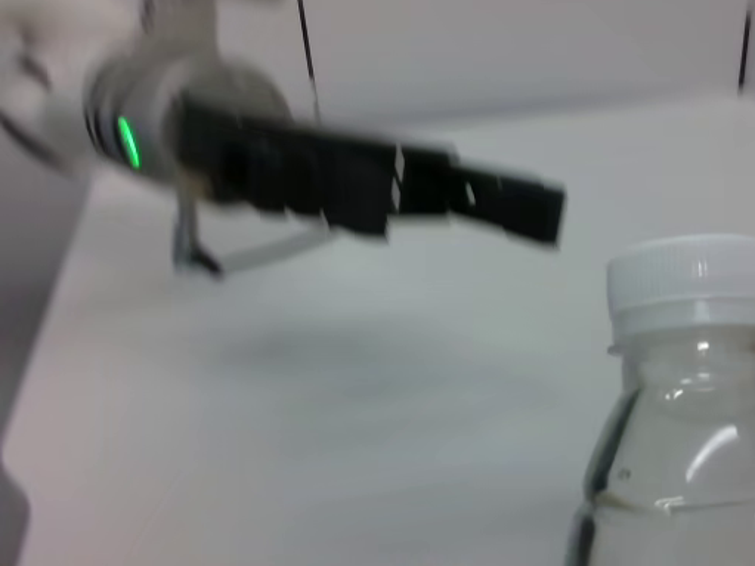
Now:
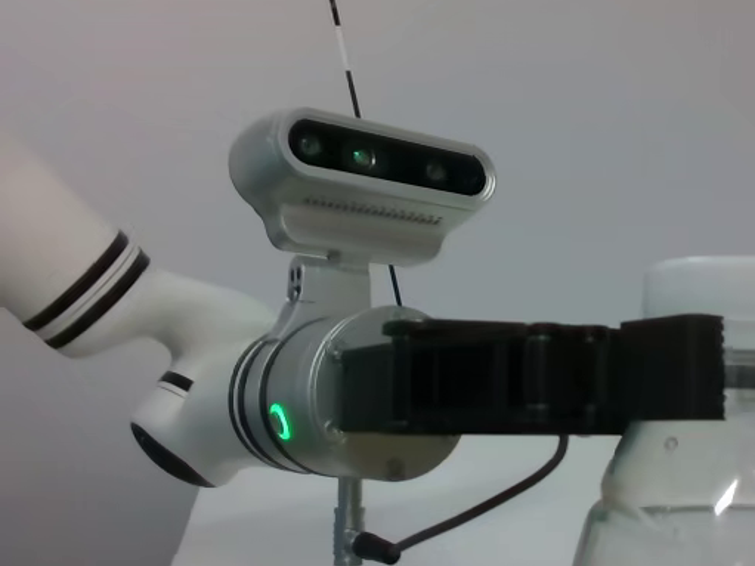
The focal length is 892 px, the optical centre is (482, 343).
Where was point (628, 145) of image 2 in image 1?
out of view
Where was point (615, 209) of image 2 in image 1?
out of view
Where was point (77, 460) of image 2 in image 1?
out of view
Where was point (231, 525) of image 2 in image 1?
[120, 236]
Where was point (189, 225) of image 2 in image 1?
out of view
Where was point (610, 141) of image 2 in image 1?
out of view
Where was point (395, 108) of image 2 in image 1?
out of view
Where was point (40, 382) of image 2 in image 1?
out of view
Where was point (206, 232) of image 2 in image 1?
out of view
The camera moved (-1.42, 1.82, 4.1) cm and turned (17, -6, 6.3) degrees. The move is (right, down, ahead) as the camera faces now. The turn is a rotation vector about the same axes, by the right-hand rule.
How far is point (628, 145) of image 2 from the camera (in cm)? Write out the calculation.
Match in image 1: out of view, so can't triangulate
Depth by eye ≈ 76.2 cm
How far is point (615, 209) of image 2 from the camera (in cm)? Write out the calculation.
Match in image 1: out of view, so can't triangulate
Depth by eye ≈ 77.5 cm
